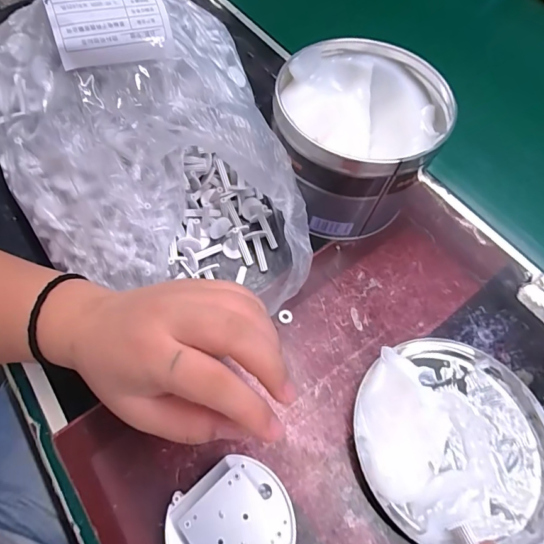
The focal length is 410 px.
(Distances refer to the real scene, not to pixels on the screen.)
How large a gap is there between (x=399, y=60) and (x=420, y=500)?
31.2 centimetres

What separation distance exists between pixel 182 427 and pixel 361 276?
0.20 meters

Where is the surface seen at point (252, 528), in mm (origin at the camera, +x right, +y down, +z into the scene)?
(-11, 132, 226)

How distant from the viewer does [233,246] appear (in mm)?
340

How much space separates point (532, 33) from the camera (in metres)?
0.60

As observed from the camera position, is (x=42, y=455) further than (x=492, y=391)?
No

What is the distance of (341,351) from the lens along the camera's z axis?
1.042 feet

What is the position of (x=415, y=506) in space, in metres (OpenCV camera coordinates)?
(0.086, 0.142, 0.276)

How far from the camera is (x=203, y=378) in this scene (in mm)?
177

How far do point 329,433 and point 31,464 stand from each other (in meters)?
0.31

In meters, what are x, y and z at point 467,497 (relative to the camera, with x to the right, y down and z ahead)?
(0.120, 0.139, 0.283)

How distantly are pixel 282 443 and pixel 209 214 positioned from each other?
0.591ft

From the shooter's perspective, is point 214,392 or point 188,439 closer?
point 214,392

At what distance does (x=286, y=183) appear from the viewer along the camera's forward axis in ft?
0.92

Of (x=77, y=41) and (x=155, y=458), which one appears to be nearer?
(x=77, y=41)

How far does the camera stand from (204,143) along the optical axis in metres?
0.27

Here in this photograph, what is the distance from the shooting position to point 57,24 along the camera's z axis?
226 millimetres

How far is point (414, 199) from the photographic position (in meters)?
0.38

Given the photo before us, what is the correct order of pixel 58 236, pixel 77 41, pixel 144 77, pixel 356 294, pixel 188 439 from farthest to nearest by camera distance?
pixel 356 294, pixel 58 236, pixel 144 77, pixel 77 41, pixel 188 439

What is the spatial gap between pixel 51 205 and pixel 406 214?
29.5cm

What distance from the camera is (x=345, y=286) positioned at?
13.36 inches

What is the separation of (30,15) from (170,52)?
0.400 feet

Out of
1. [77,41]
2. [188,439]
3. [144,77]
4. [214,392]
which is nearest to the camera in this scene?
[214,392]
